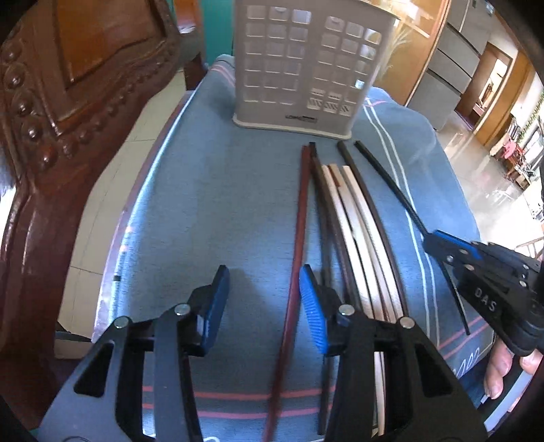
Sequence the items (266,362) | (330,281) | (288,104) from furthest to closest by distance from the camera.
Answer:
(288,104)
(330,281)
(266,362)

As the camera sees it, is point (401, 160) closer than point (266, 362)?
No

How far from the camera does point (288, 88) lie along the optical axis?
0.548 feet

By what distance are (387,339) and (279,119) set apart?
0.207 m

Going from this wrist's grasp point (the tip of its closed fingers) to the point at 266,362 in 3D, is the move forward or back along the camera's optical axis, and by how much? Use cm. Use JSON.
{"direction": "back", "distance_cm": 3.3}

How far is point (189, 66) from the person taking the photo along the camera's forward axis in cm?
21.6

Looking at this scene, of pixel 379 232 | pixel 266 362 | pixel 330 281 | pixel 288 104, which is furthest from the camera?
pixel 288 104

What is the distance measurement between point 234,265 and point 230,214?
37 mm

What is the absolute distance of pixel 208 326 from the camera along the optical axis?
71 millimetres

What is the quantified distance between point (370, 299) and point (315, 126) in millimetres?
175

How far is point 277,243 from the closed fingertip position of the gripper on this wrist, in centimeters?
2.2

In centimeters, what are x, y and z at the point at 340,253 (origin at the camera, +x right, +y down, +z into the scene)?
(5.3, 2.3, 13.4)

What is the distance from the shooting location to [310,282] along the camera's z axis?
3.97 inches

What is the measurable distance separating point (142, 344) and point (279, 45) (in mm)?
214

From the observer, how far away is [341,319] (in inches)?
2.81

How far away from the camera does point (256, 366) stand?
95 mm

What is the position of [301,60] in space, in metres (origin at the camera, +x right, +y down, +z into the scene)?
(0.033, -0.137, 0.139)

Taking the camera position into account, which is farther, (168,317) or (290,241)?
(290,241)

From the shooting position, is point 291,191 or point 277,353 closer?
point 277,353

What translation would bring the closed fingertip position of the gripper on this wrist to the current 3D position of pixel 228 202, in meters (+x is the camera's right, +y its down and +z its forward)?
(-0.024, -0.047, 0.018)

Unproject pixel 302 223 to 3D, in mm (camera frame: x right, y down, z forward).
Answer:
(27, 3, 145)

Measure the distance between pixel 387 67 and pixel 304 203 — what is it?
1184 millimetres

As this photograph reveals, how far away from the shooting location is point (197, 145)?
0.166 meters

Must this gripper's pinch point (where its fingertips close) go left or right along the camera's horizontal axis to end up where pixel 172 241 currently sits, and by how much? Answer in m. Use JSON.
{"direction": "left", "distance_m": 0.057}

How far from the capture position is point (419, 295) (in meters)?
0.123

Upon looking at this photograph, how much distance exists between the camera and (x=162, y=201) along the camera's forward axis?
133 millimetres

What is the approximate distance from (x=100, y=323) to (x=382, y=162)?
0.286 meters
